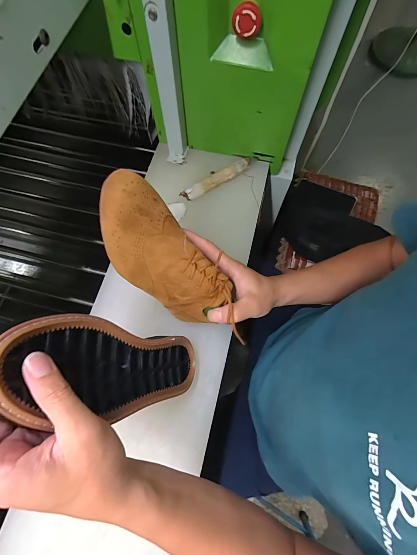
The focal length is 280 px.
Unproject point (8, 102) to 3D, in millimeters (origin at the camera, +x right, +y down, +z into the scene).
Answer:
(-201, -175, 282)

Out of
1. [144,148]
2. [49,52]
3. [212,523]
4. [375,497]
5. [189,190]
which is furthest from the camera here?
[144,148]

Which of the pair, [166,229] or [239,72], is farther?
[239,72]

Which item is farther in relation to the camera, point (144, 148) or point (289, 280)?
point (144, 148)

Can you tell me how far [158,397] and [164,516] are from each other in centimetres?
11.6

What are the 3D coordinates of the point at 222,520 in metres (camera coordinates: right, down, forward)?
(0.014, 0.237, 0.258)

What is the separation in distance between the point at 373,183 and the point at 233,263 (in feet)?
4.732

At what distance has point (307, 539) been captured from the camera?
0.952ft

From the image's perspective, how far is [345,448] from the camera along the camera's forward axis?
26.6 centimetres

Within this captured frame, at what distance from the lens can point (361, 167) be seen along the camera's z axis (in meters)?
1.409

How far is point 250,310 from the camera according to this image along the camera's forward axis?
0.357m

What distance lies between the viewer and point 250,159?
1.837ft

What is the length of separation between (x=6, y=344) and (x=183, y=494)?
0.668 ft

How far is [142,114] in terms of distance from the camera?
1.909ft

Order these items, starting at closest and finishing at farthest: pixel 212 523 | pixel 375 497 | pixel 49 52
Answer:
pixel 375 497, pixel 212 523, pixel 49 52

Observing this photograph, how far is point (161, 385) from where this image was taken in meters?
0.338

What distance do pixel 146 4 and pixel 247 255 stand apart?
1.266 feet

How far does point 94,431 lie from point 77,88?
606mm

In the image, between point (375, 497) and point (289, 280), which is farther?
point (289, 280)

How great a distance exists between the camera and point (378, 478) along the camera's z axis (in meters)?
0.223

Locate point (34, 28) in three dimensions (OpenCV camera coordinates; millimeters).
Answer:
(-179, -256, 294)

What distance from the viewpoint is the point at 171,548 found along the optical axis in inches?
9.06

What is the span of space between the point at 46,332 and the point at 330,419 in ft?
0.978
